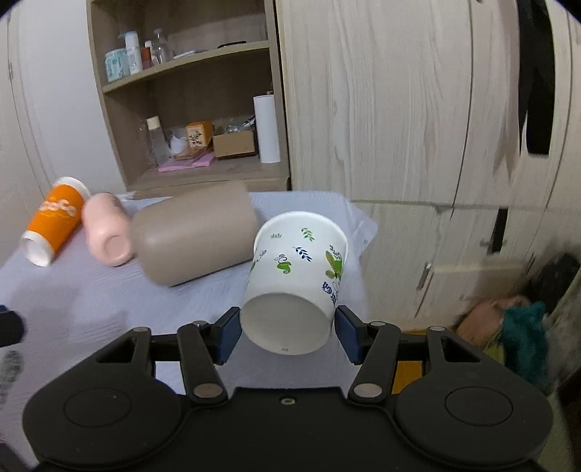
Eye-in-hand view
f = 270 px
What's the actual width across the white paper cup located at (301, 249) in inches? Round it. About 2 inches.
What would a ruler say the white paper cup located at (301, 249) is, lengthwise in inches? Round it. About 3 inches.
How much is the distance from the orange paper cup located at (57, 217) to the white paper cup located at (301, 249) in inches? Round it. About 14 inches.
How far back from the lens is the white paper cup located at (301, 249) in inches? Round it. About 6 inches.
